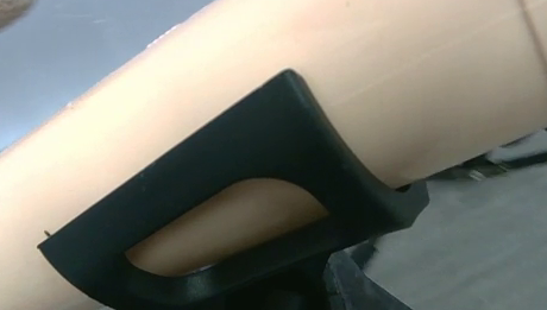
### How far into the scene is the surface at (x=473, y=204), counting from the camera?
In this image, the depth of the surface at (x=473, y=204) is roughly 0.305 m.

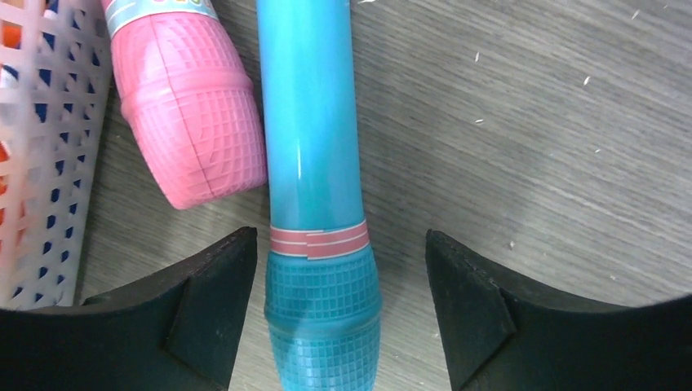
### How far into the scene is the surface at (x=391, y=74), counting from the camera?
In this image, the depth of the surface at (x=391, y=74) is roughly 0.142 m.

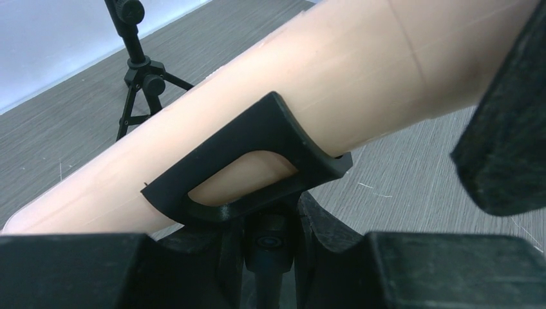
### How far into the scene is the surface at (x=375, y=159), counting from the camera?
In this image, the depth of the surface at (x=375, y=159) is roughly 0.330 m.

